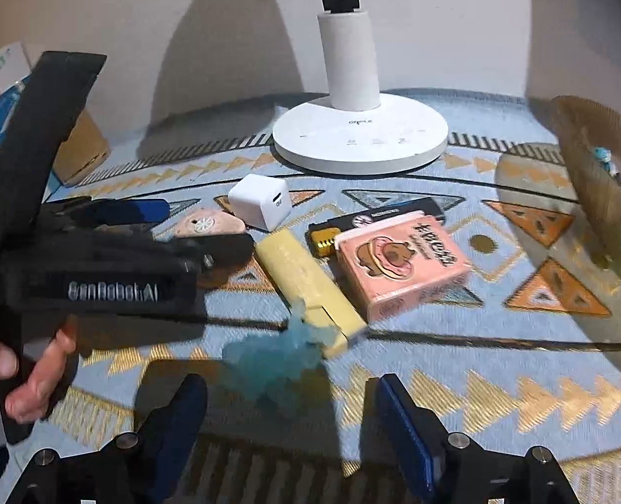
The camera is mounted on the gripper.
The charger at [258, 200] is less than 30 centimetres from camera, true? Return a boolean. true
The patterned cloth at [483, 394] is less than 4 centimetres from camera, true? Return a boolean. false
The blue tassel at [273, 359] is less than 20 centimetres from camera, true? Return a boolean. true
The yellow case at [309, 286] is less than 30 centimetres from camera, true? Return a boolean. true
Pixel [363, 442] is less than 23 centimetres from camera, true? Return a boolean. true
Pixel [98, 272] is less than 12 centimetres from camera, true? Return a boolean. true
